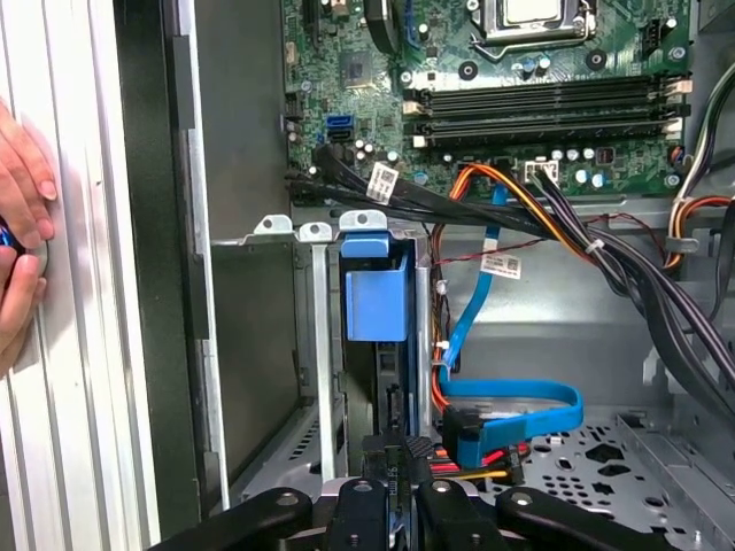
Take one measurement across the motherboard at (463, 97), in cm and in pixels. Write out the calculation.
Real span ≈ 24.1 cm
Edge pixels: (286, 97), (685, 97)
Span in the image = 685 − 286 = 399 px
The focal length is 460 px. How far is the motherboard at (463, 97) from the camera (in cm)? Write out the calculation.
Distance from the camera = focal length × real span ÷ span in the image = 460 × 24.1 ÷ 399 = 27.8 cm
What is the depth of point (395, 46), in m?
0.265
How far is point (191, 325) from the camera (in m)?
0.167
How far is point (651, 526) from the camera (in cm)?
19.9
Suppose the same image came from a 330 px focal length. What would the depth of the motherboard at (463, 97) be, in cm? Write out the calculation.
Distance from the camera = focal length × real span ÷ span in the image = 330 × 24.1 ÷ 399 = 19.9 cm
